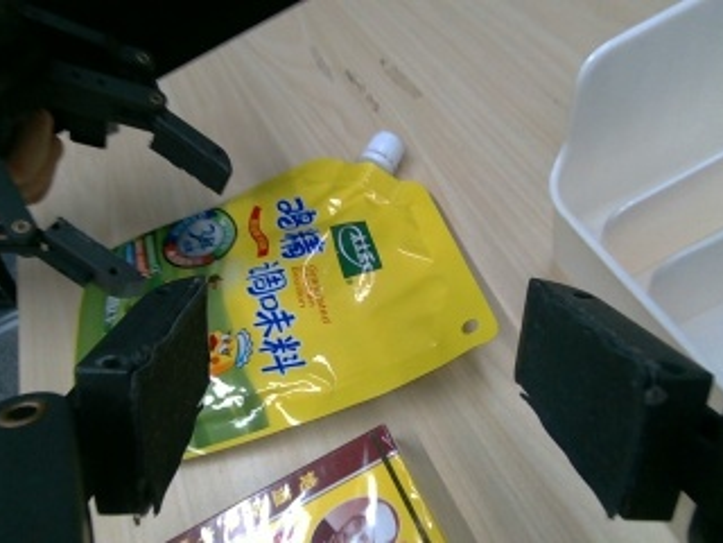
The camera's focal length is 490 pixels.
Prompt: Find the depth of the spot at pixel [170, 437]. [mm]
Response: 75mm

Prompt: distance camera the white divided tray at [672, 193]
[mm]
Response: 234mm

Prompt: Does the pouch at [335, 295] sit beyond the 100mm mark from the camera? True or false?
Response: True

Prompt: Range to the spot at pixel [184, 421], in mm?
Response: 80mm

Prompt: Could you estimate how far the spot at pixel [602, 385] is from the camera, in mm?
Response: 78mm

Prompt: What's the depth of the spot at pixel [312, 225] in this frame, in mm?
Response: 257mm

